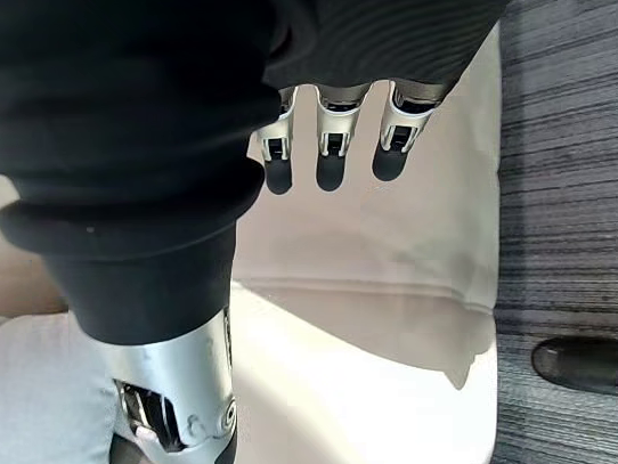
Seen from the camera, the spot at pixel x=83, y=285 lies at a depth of 59 millimeters.
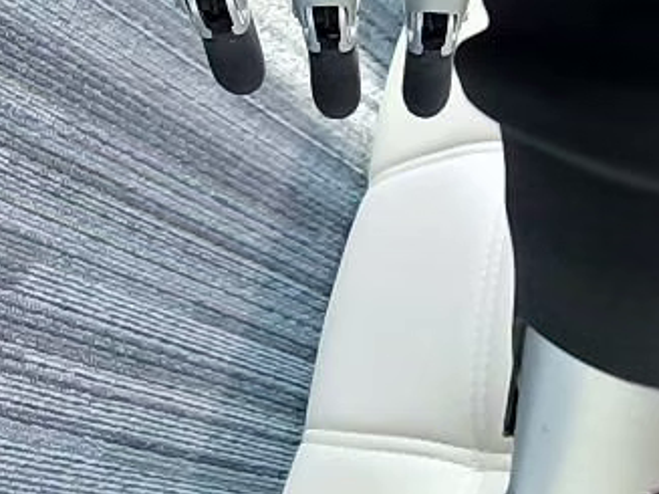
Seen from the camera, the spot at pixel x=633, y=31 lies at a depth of 55 millimeters.
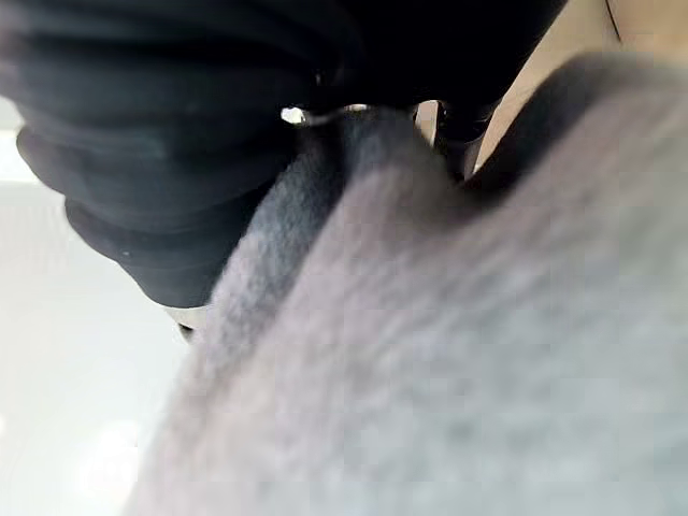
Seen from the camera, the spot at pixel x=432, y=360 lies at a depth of 64 millimeters.
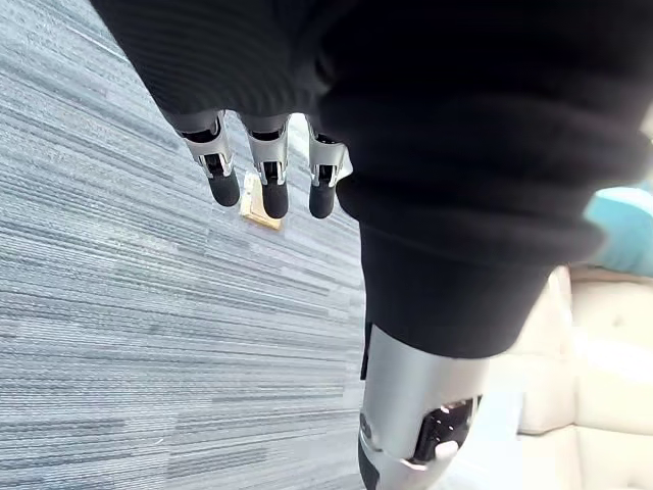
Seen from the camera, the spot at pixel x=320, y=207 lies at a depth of 183 millimeters.
